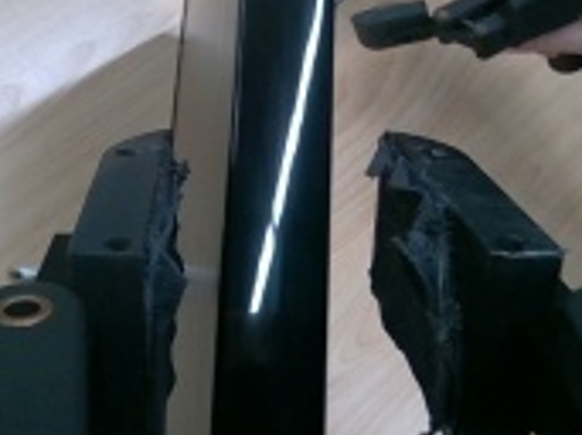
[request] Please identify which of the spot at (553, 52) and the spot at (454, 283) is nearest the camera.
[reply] the spot at (454, 283)
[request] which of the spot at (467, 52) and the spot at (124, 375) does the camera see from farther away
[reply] the spot at (467, 52)
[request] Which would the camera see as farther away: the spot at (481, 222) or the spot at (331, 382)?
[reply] the spot at (331, 382)
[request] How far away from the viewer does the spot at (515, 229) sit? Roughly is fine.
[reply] 9 cm
